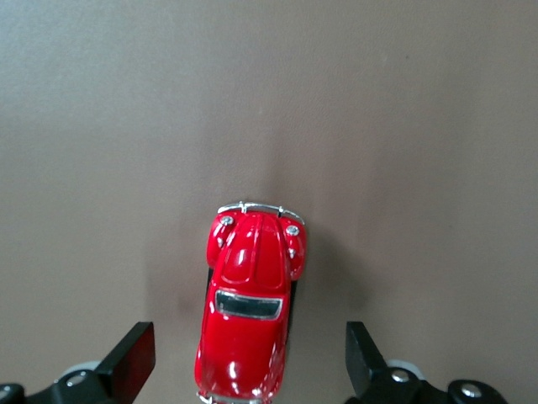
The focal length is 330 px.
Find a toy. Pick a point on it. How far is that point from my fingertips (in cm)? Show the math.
Where the fingertips would meet: at (251, 328), depth ≈ 16.4 cm
Toy: at (248, 311), depth ≈ 13.6 cm
Forward = object depth - fingertip depth = 13.6 - 16.4 = -2.8 cm
Right of the fingertips ≈ 0.1 cm
Down from the fingertips ≈ -1.8 cm
Straight-line distance = √(forward² + right² + down²) = √((-2.8)² + 0.1² + (-1.8)²) = 3.3 cm
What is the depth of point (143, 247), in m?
0.175
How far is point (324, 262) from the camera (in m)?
0.177
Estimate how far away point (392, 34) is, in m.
0.156
